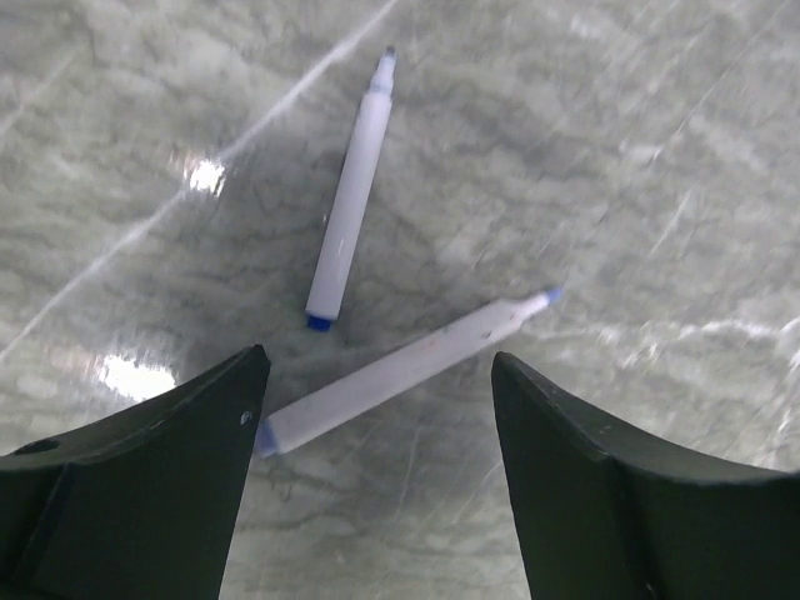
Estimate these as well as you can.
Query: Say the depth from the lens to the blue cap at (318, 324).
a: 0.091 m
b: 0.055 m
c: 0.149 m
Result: c: 0.149 m
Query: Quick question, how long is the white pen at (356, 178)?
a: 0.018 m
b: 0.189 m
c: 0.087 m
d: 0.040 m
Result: c: 0.087 m
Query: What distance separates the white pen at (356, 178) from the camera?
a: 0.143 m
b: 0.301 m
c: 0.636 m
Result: a: 0.143 m
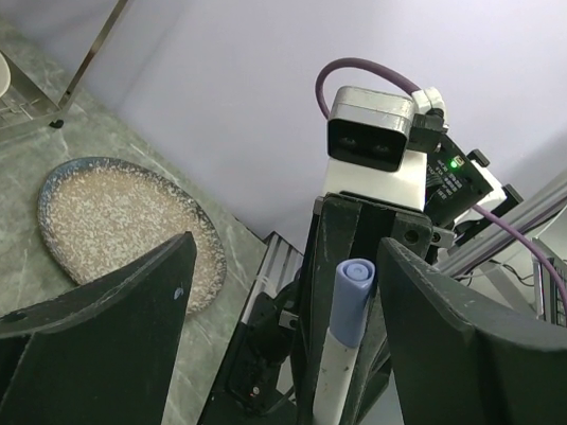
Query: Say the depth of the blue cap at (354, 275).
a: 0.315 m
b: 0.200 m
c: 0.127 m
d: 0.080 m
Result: c: 0.127 m
